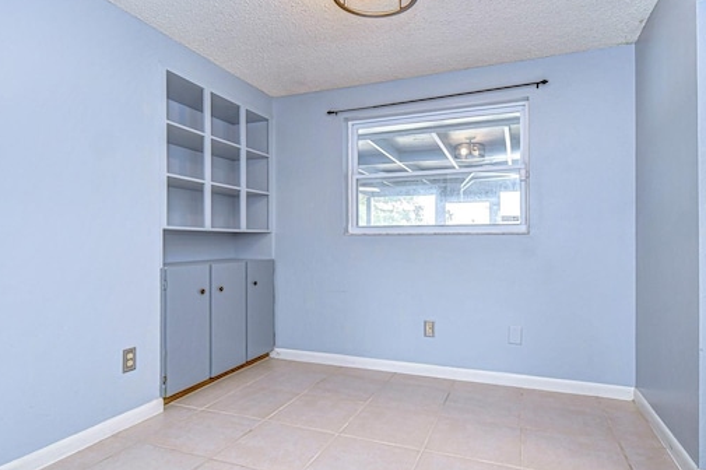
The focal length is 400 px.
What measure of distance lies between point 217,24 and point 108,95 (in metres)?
0.76

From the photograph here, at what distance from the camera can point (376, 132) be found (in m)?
3.39

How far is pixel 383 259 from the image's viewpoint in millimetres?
3259

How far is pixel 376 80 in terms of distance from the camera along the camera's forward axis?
3.22 metres

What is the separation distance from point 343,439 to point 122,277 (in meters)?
1.47

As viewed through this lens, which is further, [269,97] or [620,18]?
[269,97]

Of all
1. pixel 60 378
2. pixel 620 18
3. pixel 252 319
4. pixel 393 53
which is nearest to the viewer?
pixel 60 378

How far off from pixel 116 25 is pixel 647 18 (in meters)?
2.99

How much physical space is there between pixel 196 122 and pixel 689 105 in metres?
3.01

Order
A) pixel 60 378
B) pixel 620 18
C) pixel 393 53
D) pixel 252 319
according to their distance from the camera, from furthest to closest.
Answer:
pixel 252 319 > pixel 393 53 > pixel 620 18 > pixel 60 378

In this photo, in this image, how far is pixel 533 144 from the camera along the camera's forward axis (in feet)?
9.35

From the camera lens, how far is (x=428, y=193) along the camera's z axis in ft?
10.5

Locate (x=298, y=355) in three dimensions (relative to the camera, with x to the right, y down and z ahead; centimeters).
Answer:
(-48, 105, 351)

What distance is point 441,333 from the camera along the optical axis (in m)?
3.08

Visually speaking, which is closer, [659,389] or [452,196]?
[659,389]

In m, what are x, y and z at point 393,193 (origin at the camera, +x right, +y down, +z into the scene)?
(0.33, -0.35, 3.32)

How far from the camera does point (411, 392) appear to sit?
2.77 m

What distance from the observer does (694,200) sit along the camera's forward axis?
1659 mm

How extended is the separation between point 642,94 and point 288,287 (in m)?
2.91

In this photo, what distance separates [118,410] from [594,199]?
317 cm

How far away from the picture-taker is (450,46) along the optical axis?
8.62 feet

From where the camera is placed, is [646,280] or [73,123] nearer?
[73,123]

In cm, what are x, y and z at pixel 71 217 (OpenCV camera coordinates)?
(-138, -9, 194)
